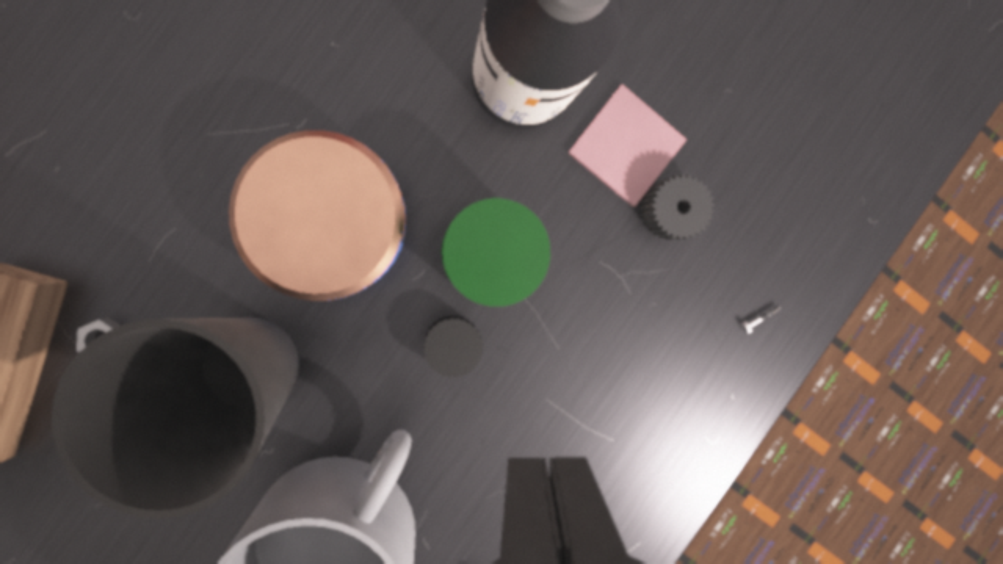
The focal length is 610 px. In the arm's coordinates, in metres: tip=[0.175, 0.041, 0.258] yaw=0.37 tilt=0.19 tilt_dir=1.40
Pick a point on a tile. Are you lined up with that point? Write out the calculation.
Tile: pixel (627, 146)
Spot straight below the gripper: (476, 339)
Error right in the picture ≈ 0.089 m
Error up in the picture ≈ 0.106 m
Picture right, in the arm's axes = (cos(yaw), sin(yaw)) = (cos(0.37), sin(0.37)) = (0.932, 0.362)
Picture up, in the arm's axes = (-sin(yaw), cos(yaw)) = (-0.362, 0.932)
Move = error right * picture right + error up * picture up = 0.089 * (0.932, 0.362) + 0.106 * (-0.362, 0.932) = (0.045, 0.131) m
New position = tip + move = (0.175, 0.041) + (0.045, 0.131) = (0.220, 0.172) m
Distance to move = sqrt(0.045^2 + 0.131^2) = 0.139 m
Lined up (within 0.02 m)? 0.139 >= 0.02, so no
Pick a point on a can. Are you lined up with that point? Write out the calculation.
Can: pixel (317, 215)
Spot straight below the gripper: (476, 339)
Error right in the picture ≈ -0.079 m
Error up in the picture ≈ 0.066 m
Picture right, in the arm's axes = (cos(yaw), sin(yaw)) = (cos(0.37), sin(0.37)) = (0.932, 0.362)
Picture up, in the arm's axes = (-sin(yaw), cos(yaw)) = (-0.362, 0.932)
Move = error right * picture right + error up * picture up = -0.079 * (0.932, 0.362) + 0.066 * (-0.362, 0.932) = (-0.098, 0.033) m
New position = tip + move = (0.175, 0.041) + (-0.098, 0.033) = (0.077, 0.074) m
Distance to move = sqrt((-0.098)^2 + 0.033^2) = 0.103 m
Lined up (within 0.02 m)? 0.103 >= 0.02, so no
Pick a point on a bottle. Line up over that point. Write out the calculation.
Bottle: pixel (541, 55)
Spot straight below the gripper: (476, 339)
Error right in the picture ≈ 0.022 m
Error up in the picture ≈ 0.123 m
Picture right, in the arm's axes = (cos(yaw), sin(yaw)) = (cos(0.37), sin(0.37)) = (0.932, 0.362)
Picture up, in the arm's axes = (-sin(yaw), cos(yaw)) = (-0.362, 0.932)
Move = error right * picture right + error up * picture up = 0.022 * (0.932, 0.362) + 0.123 * (-0.362, 0.932) = (-0.024, 0.123) m
New position = tip + move = (0.175, 0.041) + (-0.024, 0.123) = (0.151, 0.164) m
Distance to move = sqrt((-0.024)^2 + 0.123^2) = 0.125 m
Lined up to begin with (within 0.02 m)? 0.125 >= 0.02, so no
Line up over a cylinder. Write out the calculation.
Cylinder: pixel (496, 253)
Spot straight below the gripper: (476, 339)
Error right in the picture ≈ 0.008 m
Error up in the picture ≈ 0.046 m
Picture right, in the arm's axes = (cos(yaw), sin(yaw)) = (cos(0.37), sin(0.37)) = (0.932, 0.362)
Picture up, in the arm's axes = (-sin(yaw), cos(yaw)) = (-0.362, 0.932)
Move = error right * picture right + error up * picture up = 0.008 * (0.932, 0.362) + 0.046 * (-0.362, 0.932) = (-0.009, 0.046) m
New position = tip + move = (0.175, 0.041) + (-0.009, 0.046) = (0.166, 0.087) m
Distance to move = sqrt((-0.009)^2 + 0.046^2) = 0.047 m
Lined up to begin with (within 0.02 m)? 0.047 >= 0.02, so no
